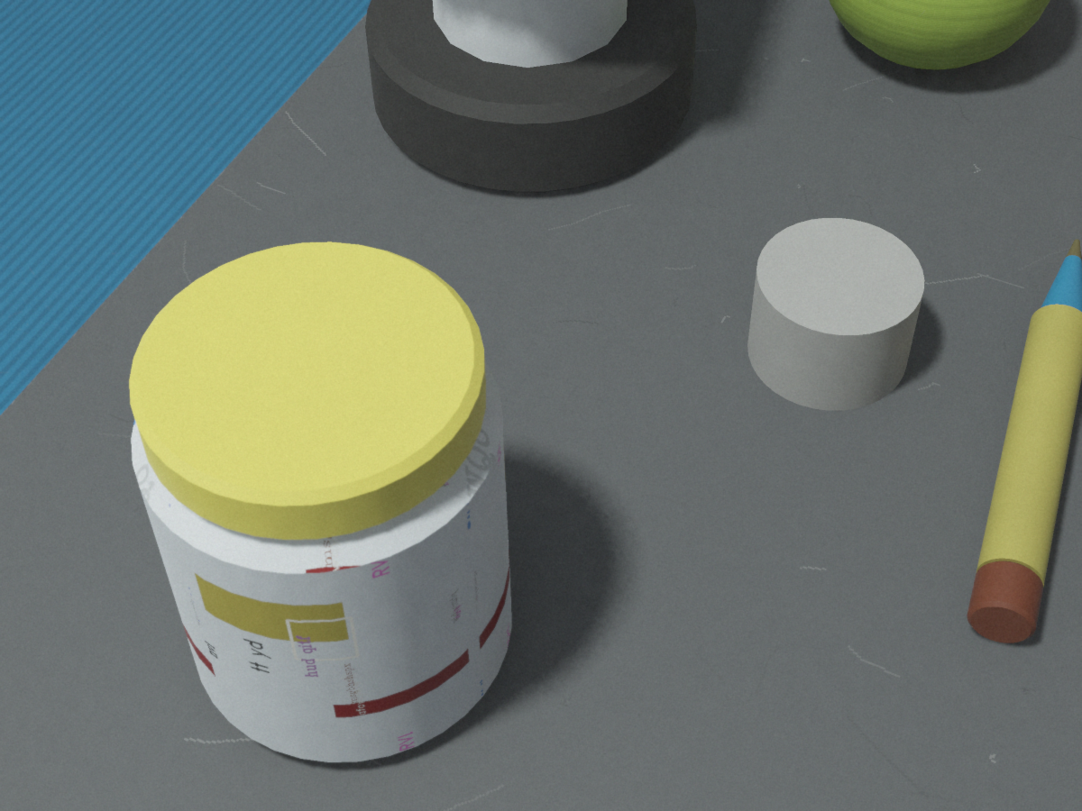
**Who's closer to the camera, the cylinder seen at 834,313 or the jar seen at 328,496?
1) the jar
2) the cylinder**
1) the jar

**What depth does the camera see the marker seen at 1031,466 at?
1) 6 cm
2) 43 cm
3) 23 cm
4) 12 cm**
2) 43 cm

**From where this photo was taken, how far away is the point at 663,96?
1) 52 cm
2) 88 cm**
1) 52 cm

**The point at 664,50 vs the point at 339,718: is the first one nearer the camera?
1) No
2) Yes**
1) No

